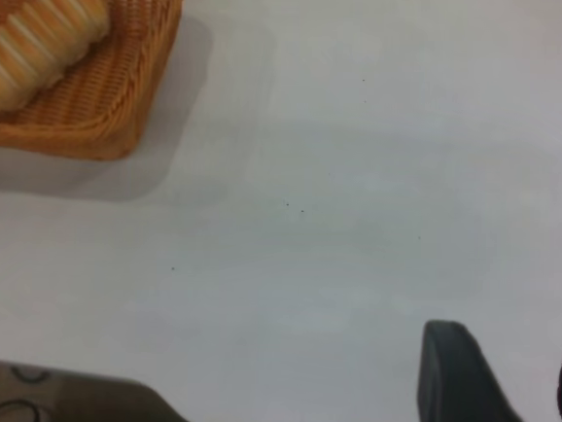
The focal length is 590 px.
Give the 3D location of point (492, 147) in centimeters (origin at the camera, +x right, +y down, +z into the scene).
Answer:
(16.9, -5.1, 47.8)

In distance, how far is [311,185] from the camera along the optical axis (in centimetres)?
47.1

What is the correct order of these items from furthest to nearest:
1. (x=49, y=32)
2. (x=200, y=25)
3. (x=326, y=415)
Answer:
(x=200, y=25)
(x=49, y=32)
(x=326, y=415)

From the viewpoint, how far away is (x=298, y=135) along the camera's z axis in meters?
0.492

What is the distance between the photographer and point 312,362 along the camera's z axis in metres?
0.408

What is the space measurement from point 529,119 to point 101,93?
1.169 ft

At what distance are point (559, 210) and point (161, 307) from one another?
1.002 feet

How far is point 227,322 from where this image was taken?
16.68 inches

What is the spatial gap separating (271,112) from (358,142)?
0.079 meters

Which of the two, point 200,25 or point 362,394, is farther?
point 200,25

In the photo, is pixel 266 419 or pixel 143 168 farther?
pixel 143 168

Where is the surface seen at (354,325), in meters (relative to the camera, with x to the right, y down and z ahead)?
(0.052, 0.081, 0.419)

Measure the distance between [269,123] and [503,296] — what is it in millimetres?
227

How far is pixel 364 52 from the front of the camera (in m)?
0.529

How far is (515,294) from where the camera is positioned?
0.424 meters

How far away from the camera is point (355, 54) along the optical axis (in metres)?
0.528

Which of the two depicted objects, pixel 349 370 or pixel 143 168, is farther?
pixel 143 168

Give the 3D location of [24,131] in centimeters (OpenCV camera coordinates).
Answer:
(-17.0, -5.2, 39.4)

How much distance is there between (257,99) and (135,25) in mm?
129

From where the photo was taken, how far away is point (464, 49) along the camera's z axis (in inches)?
20.66

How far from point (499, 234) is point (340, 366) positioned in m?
0.155

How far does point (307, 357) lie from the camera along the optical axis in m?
0.410

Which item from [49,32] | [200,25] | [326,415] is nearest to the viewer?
[326,415]
